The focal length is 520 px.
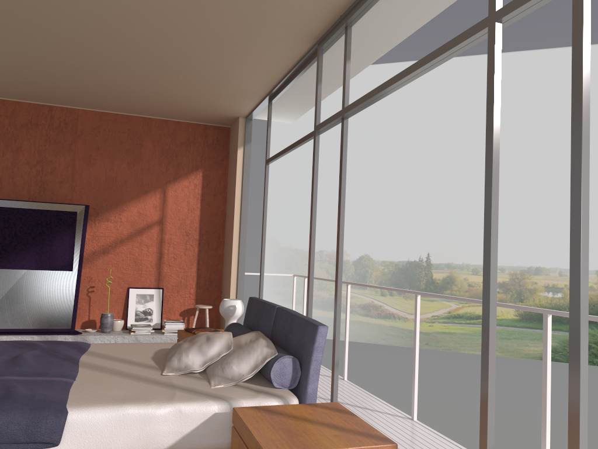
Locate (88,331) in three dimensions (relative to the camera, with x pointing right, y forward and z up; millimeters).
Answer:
(-2613, 6429, -1330)

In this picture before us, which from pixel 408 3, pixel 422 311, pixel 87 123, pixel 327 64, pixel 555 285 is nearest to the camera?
pixel 408 3

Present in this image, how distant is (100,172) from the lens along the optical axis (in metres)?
6.88

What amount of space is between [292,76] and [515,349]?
1920 centimetres

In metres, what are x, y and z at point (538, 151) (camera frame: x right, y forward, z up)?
(9.82, 21.21, 3.00)

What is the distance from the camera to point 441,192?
2245cm

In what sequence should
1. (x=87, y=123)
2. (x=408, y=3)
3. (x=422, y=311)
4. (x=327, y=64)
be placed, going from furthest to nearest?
(x=422, y=311), (x=87, y=123), (x=327, y=64), (x=408, y=3)

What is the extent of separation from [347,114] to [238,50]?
58.6 inches

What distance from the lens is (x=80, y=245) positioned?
636cm

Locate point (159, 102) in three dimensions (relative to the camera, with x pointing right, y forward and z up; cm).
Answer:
(-173, 641, 151)

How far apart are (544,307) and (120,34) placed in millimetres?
20424

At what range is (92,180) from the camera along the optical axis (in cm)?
684

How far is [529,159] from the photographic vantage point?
2131 cm

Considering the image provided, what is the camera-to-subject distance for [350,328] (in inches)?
922

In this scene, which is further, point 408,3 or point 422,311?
point 422,311

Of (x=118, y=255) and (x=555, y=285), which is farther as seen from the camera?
(x=555, y=285)

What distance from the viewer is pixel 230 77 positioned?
17.8ft

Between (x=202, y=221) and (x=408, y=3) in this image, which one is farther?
(x=202, y=221)

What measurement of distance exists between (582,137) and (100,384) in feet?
8.58

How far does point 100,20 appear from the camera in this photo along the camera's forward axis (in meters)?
4.20

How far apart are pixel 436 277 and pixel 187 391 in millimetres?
20587

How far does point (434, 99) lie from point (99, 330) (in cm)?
1955

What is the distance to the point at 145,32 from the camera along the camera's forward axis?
14.4ft
